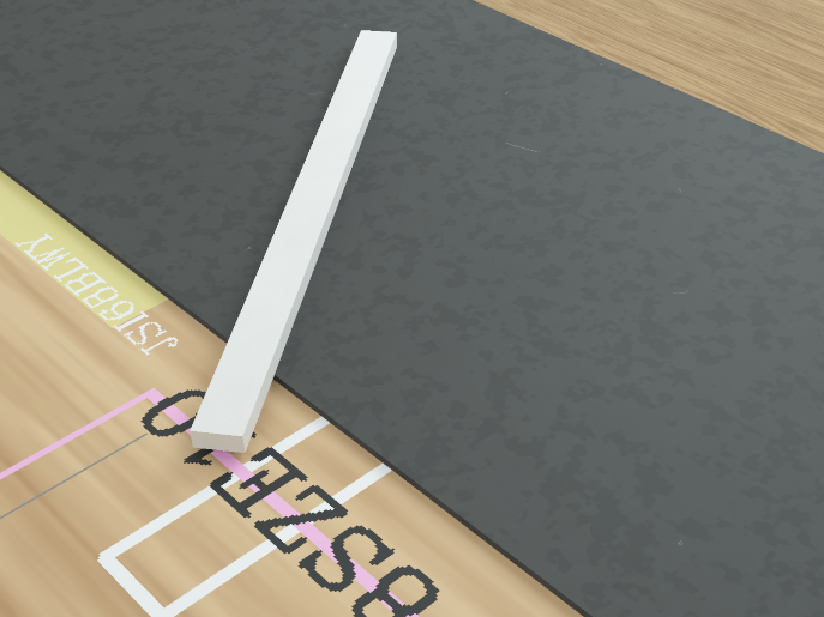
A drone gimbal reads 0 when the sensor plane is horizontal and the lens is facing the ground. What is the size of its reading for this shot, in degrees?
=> roughly 51°
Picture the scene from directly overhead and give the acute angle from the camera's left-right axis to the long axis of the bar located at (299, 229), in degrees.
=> roughly 80°
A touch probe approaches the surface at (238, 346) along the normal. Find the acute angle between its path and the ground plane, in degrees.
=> roughly 90°
